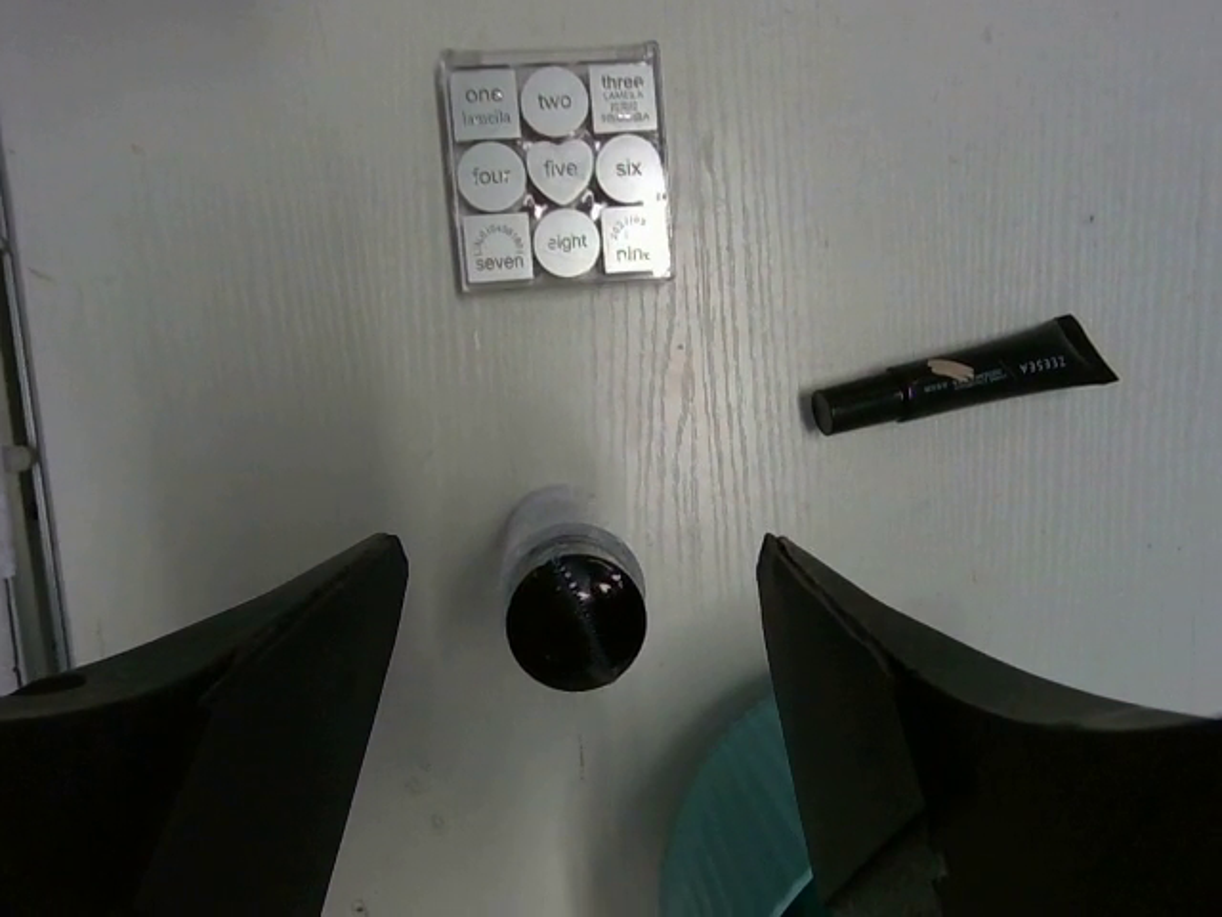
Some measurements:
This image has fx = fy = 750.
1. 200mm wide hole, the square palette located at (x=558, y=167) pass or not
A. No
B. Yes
B
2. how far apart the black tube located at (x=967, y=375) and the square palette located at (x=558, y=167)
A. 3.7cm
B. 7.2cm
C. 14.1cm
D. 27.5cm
C
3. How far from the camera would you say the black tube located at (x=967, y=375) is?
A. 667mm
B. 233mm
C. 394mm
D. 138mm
B
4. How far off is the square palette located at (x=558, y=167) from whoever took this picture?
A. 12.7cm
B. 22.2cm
B
